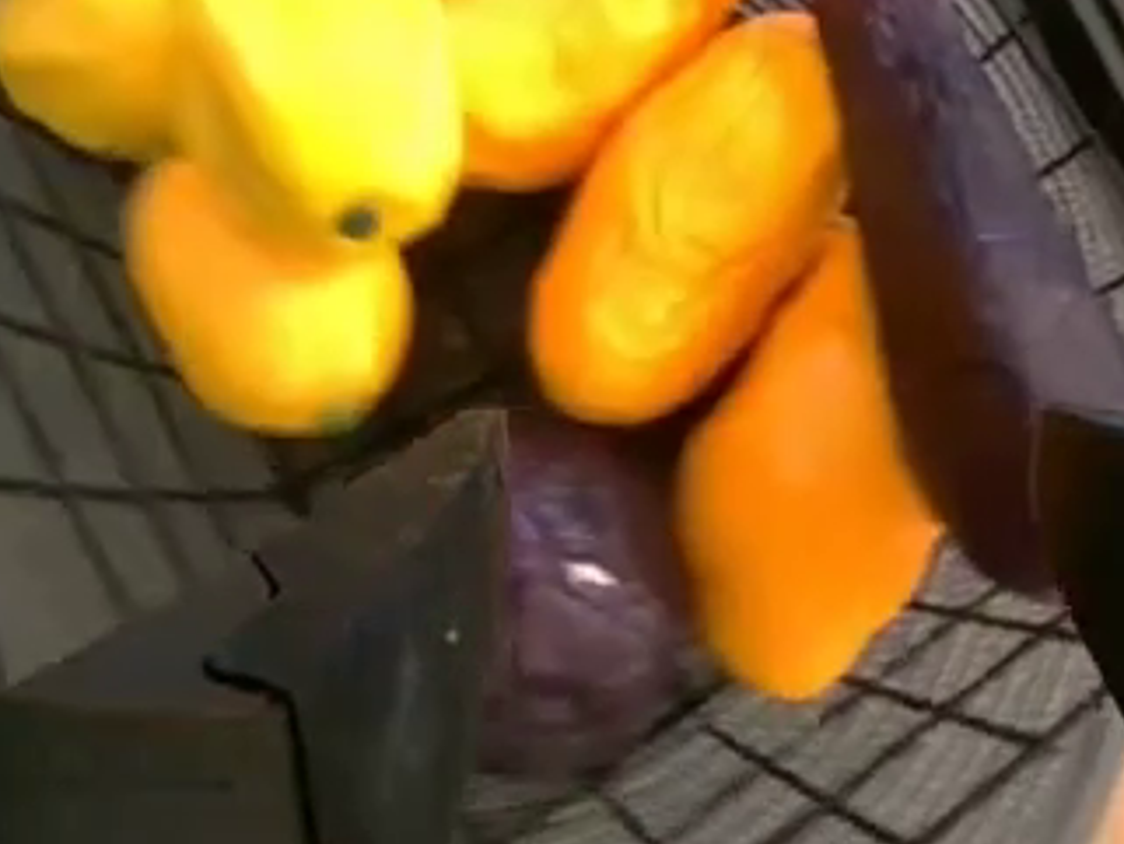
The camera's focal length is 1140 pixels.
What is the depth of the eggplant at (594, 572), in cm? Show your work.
Actual size ≈ 6.3 cm
Edges: (580, 773), (605, 427)
Size in the image = √((605 − 580)² + (773 − 427)²) = 347 px
Depth = focal length × actual size ÷ size in the image = 1140 × 6.3 ÷ 347 = 20.7 cm
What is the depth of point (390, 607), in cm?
7.2
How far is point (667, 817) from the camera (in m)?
0.240
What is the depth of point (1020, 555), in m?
0.188
